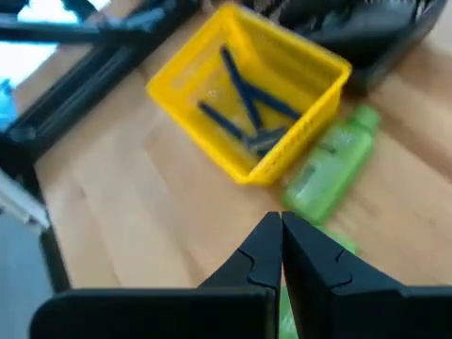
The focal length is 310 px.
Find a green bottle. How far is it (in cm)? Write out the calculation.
Pixel: (338, 156)
Endpoints: (314, 147), (355, 174)
Apparent size = √((355 - 314)² + (174 - 147)²) = 49 px
Real size ≈ 3.6 cm
Distance from the camera = focal length · real size / apparent size = 310 · 3.6 / 49 = 22.8 cm
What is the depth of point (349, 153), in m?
0.225
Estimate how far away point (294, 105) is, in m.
0.283
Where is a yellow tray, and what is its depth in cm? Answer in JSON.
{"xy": [283, 64], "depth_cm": 27.8}
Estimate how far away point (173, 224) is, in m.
0.286
